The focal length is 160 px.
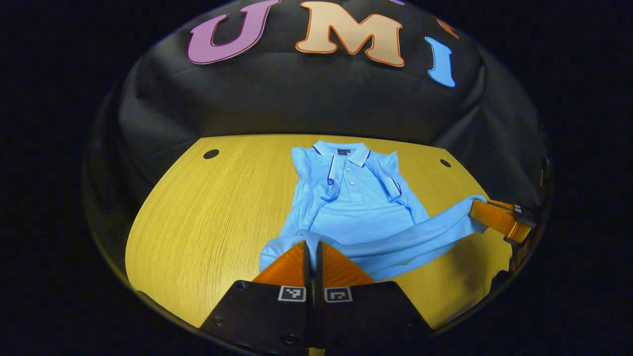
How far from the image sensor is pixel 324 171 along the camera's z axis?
1.135 ft

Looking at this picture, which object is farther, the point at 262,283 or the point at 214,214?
the point at 214,214

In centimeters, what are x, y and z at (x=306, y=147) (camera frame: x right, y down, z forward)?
(-2.8, -11.0, 44.8)

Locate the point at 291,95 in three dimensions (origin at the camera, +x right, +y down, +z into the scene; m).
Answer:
(-0.073, -0.281, 0.393)

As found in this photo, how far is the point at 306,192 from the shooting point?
0.283m

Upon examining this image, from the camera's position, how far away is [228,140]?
0.465 m

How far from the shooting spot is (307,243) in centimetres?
13.7

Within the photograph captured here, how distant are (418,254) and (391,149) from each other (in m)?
0.397

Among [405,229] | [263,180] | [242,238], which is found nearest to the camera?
[242,238]

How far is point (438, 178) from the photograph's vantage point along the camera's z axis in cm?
37.2

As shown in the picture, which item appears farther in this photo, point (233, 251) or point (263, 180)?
point (263, 180)

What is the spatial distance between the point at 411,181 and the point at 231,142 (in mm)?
550

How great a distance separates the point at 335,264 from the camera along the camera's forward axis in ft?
0.333

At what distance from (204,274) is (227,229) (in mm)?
104

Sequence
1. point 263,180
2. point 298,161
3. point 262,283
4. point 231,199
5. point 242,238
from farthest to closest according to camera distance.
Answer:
point 298,161 → point 263,180 → point 231,199 → point 242,238 → point 262,283

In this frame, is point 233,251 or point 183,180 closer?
point 233,251

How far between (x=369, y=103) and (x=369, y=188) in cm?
31.7

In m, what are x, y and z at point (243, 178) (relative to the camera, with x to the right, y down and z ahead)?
(-0.164, -0.006, 0.329)

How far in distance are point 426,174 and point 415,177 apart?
2.19 inches

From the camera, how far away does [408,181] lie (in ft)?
1.155

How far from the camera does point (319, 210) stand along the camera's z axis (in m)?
0.270

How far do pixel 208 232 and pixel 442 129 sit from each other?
87.0cm

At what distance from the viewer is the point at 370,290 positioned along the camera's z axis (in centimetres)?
6.1
